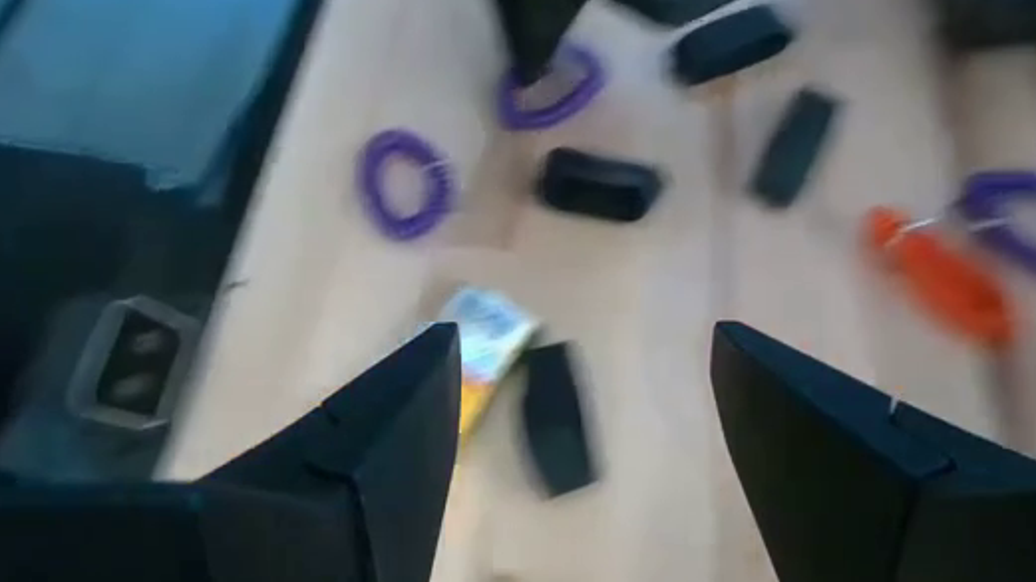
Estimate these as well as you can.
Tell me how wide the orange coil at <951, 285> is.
2.3cm, roughly.
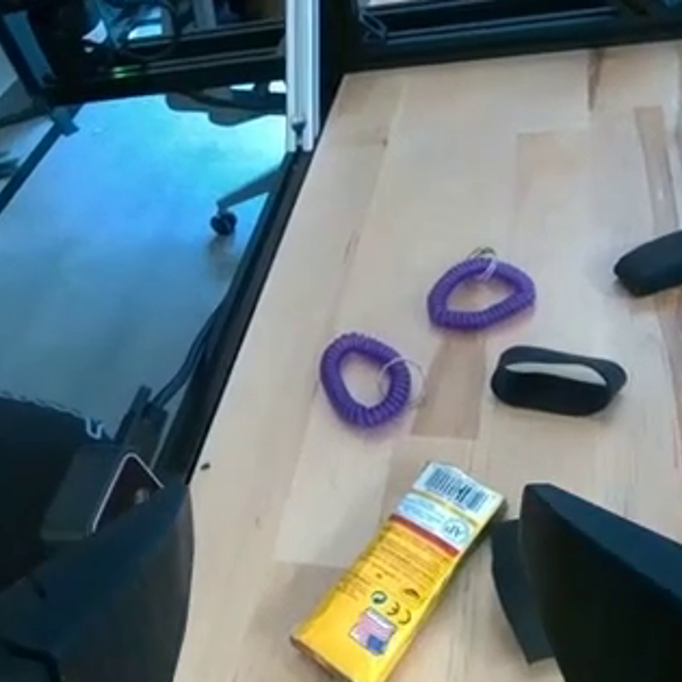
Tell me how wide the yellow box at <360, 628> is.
3.3cm, roughly.
